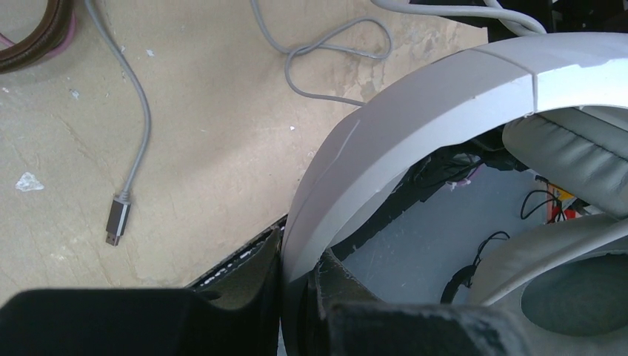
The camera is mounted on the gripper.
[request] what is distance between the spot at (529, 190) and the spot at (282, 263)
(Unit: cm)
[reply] 83.0
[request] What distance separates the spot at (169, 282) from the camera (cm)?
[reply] 35.9
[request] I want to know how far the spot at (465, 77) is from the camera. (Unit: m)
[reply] 0.085
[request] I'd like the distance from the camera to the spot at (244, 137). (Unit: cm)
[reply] 35.9
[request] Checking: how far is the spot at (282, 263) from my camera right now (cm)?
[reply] 10.0
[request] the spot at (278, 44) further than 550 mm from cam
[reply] no
